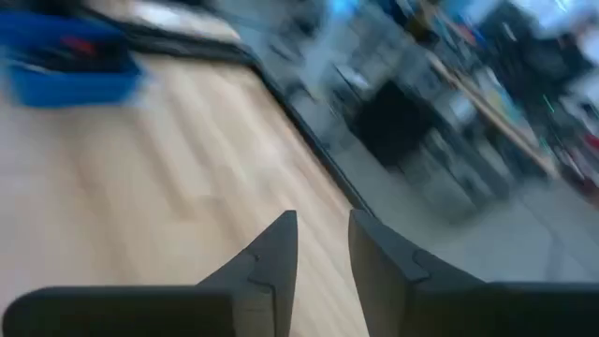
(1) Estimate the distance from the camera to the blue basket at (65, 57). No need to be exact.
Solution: 0.4 metres.
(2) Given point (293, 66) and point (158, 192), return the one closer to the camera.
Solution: Point (158, 192).
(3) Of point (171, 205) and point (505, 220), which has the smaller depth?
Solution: Point (171, 205).
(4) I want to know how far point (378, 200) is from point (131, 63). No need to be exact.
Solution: 2.0 metres.
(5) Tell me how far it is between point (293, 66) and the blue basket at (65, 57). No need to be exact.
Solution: 2.8 metres.
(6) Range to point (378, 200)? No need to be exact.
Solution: 2.3 metres.
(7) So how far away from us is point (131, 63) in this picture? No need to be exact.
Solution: 0.4 metres.
